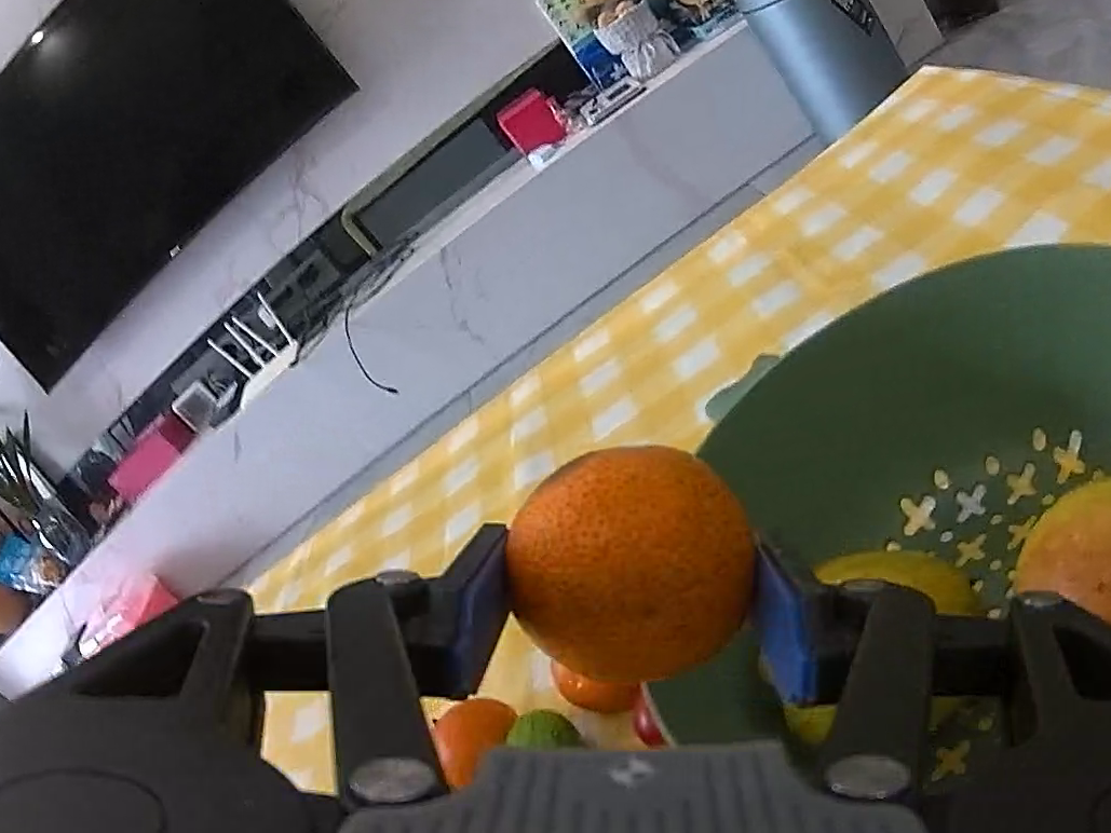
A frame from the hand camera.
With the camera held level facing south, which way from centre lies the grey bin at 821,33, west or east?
west
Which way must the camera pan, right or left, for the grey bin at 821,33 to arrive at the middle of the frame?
right
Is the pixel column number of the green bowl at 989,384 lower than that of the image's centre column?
no
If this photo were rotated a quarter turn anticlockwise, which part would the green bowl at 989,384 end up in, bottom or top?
top
